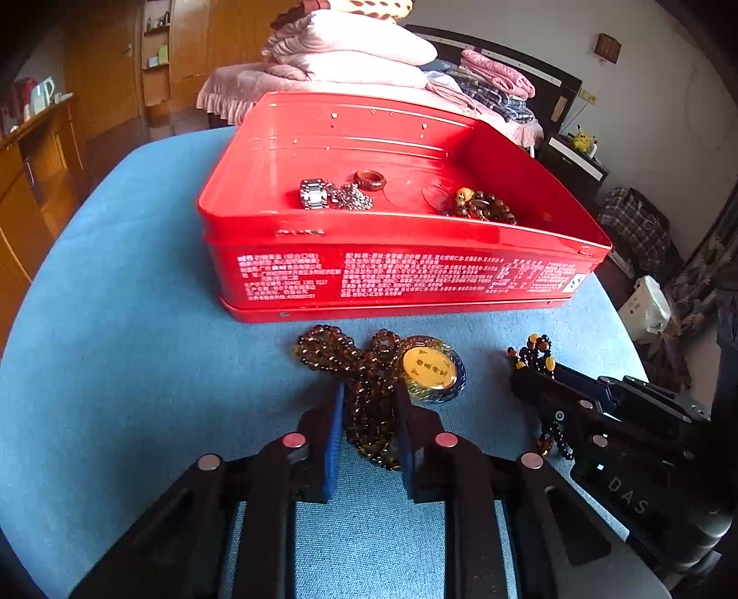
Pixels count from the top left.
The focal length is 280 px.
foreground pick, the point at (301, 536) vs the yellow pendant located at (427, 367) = point at (301, 536)
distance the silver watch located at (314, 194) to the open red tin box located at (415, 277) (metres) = 0.108
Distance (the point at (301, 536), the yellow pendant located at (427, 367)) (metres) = 0.094
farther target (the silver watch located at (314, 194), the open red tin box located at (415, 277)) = silver watch
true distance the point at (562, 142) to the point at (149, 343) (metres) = 2.231
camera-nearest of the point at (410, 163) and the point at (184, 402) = point at (184, 402)
